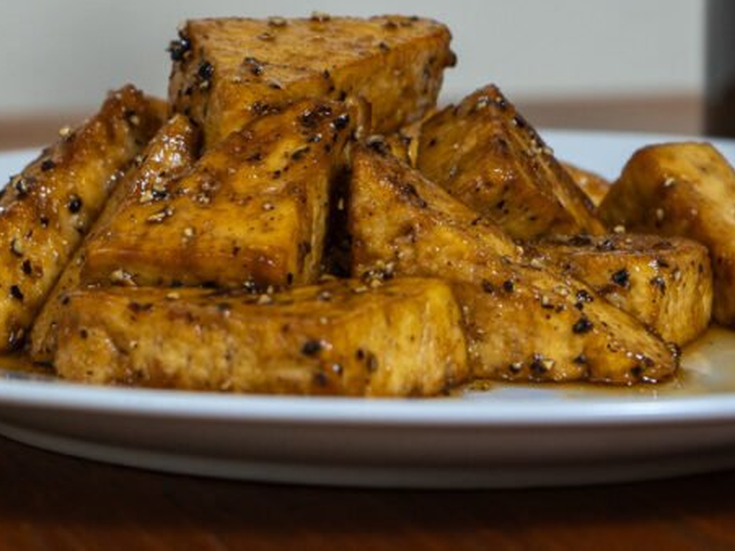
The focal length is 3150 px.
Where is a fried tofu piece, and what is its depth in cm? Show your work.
Pixel: (271, 338)
Opposite edges: (57, 338), (462, 341)
Size in pixels = √((462 − 57)² + (341 − 338)²) = 405 px
True size ≈ 6.1 cm
Distance from the camera = focal length × true size / size in pixels = 3150 × 6.1 / 405 = 47.4 cm
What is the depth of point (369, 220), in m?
0.517
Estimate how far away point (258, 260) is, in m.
0.496
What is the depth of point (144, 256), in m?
0.500
